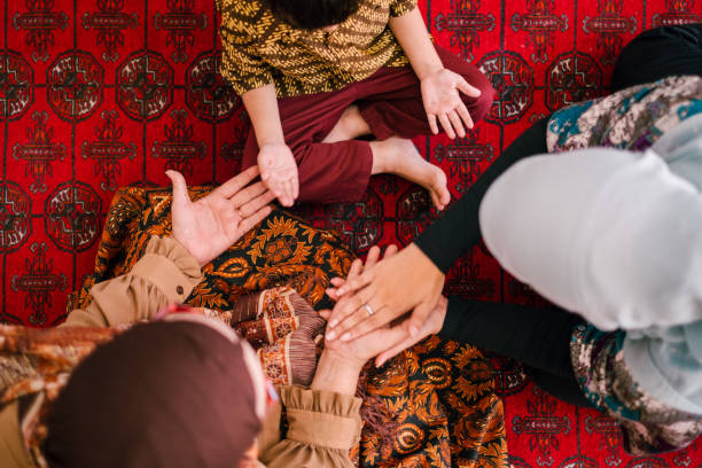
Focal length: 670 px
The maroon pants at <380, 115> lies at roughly 118.7 centimetres from the camera.
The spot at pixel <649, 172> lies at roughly 63.1 centimetres from the camera.
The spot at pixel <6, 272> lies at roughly 128.7 centimetres from the camera.
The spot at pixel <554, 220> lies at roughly 63.4 centimetres from the camera.
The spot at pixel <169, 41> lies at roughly 129.6 centimetres from the camera.
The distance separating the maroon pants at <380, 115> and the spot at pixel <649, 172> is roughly 62.1 centimetres.
